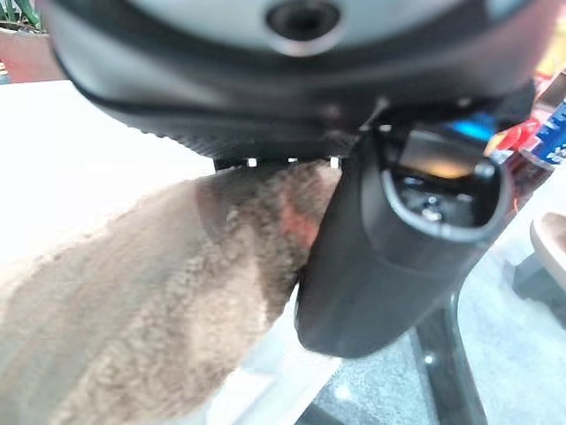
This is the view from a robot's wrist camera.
Tell me: the spot at pixel x=355, y=353 or the spot at pixel x=369, y=177, which is nearer the camera?
the spot at pixel x=369, y=177
How far off is the spot at pixel x=303, y=92 from whoever took this picture? Roughly is fine.
2in
Distance from camera to the spot at pixel x=70, y=342: does it exceed 1.6in? Reply YES or NO.
YES
distance from camera to the spot at pixel x=314, y=159? Roughly is fine.
3in
Tell me how far it is between the spot at pixel x=314, y=159 and the spot at pixel x=70, y=342. Roughly is fine.
3in
Give me the range from the camera to the spot at pixel x=223, y=194. Roughly is fine.
4in
Q: distance between the spot at pixel x=369, y=177 and the spot at pixel x=425, y=57? Roughly is fine.
1in
